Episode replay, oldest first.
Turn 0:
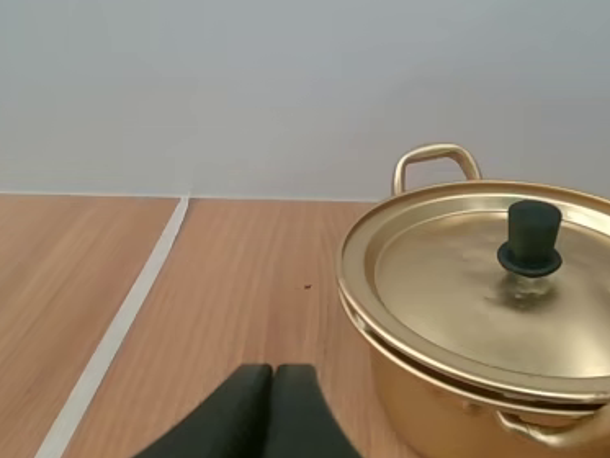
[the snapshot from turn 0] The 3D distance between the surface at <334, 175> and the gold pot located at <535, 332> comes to 26.7 cm.
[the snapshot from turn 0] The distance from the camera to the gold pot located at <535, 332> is 24.1 cm.
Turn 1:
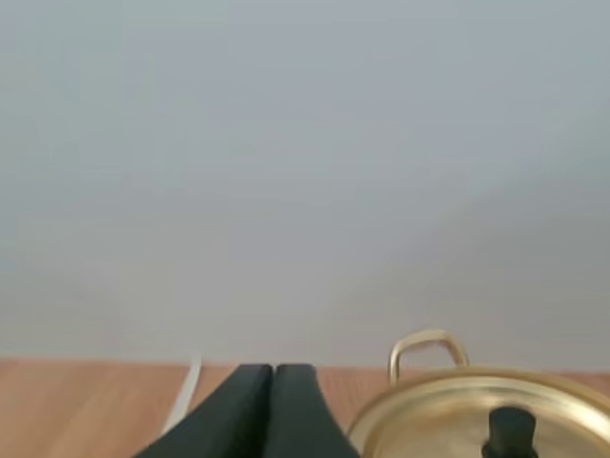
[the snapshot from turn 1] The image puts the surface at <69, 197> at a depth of 50.3 cm.
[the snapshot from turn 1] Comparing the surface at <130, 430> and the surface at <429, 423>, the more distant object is the surface at <130, 430>.
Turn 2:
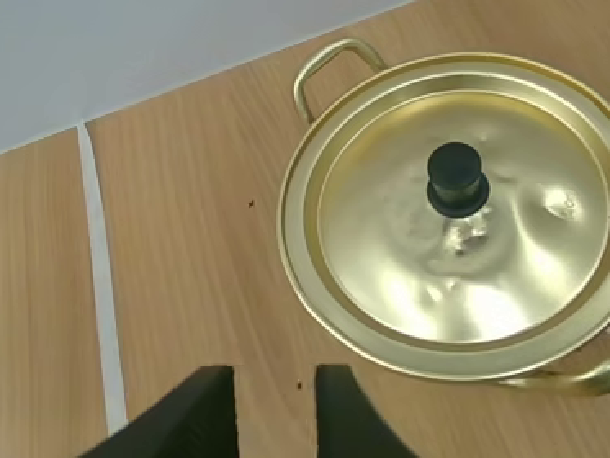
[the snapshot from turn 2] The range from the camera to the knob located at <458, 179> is 26.3 cm.
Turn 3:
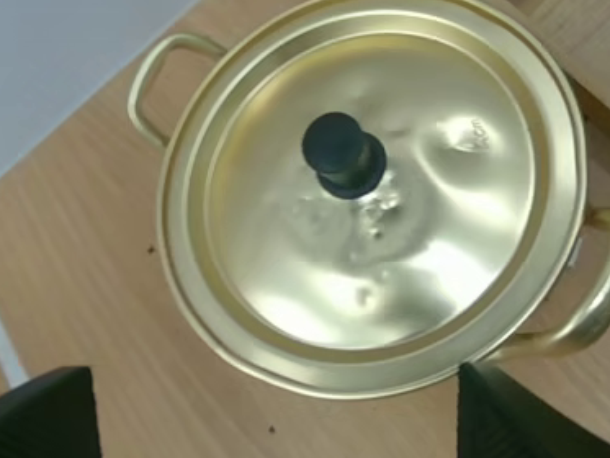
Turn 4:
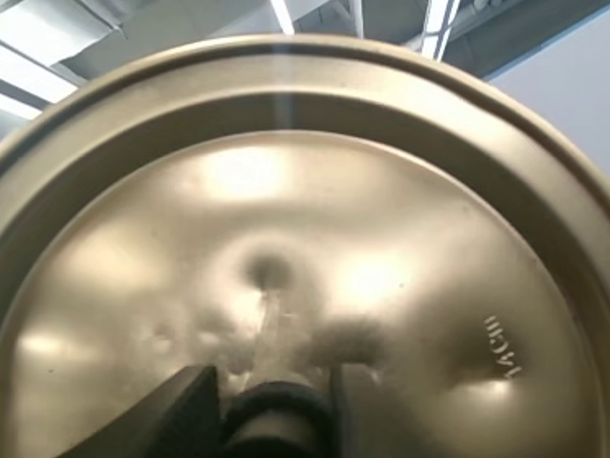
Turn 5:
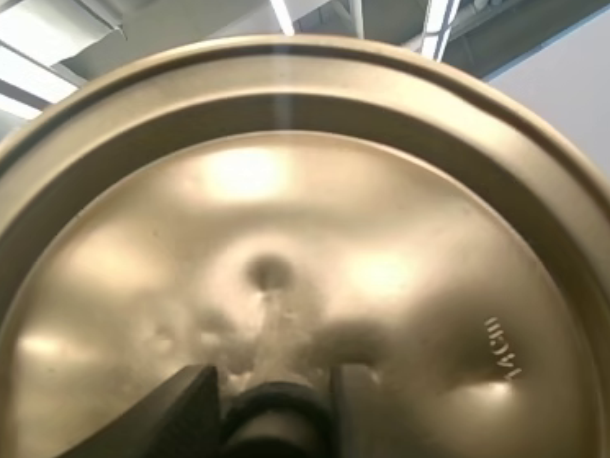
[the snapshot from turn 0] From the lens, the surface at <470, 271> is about 27.5 cm away.
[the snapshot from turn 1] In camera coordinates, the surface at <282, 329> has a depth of 52.6 cm.
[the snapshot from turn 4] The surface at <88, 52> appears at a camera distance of 304.8 cm.
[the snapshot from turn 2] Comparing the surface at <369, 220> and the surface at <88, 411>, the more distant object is the surface at <88, 411>.
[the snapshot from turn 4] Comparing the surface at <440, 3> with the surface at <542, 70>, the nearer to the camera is the surface at <542, 70>.
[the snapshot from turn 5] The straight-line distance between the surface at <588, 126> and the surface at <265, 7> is 289.9 cm.
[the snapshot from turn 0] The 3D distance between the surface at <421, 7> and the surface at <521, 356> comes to 26.9 cm.
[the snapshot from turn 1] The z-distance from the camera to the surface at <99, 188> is 49.8 cm.
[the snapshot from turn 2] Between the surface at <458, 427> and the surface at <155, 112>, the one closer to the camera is the surface at <458, 427>.
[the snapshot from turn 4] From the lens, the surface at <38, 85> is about 225.5 cm away.
